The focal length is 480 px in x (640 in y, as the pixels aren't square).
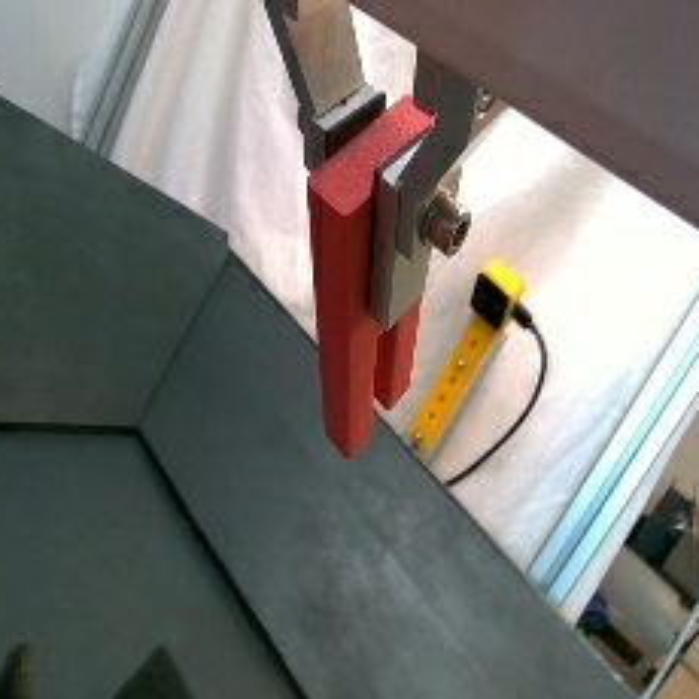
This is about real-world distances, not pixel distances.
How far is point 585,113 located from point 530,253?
52.8 cm

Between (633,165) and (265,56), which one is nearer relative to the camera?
(633,165)

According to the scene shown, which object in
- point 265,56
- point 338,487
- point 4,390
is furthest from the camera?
point 265,56

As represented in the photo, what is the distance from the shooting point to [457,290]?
57.8cm

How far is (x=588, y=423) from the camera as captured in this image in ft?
1.70

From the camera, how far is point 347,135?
124mm

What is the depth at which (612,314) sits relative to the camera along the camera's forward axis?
52.3 centimetres

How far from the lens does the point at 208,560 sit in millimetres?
427

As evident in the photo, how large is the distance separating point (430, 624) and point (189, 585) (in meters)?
0.21

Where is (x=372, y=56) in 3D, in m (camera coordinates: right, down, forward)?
(0.032, -0.310, 0.678)

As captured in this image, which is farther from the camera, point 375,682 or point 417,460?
point 417,460

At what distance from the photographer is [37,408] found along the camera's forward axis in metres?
0.40

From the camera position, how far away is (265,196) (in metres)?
0.71

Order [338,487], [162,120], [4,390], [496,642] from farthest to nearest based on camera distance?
[162,120], [338,487], [496,642], [4,390]

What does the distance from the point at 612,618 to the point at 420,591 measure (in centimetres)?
233.7

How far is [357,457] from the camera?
49.1cm

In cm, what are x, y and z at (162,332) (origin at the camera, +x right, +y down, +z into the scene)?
(-20.8, -1.4, 52.3)

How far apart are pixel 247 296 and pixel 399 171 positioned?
503 mm

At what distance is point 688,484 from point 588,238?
3.98 metres

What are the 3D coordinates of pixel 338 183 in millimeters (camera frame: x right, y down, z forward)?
(-3, -30, 115)

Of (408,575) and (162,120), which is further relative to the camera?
(162,120)

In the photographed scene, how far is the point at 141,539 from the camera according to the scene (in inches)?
15.41

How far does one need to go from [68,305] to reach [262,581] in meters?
0.26
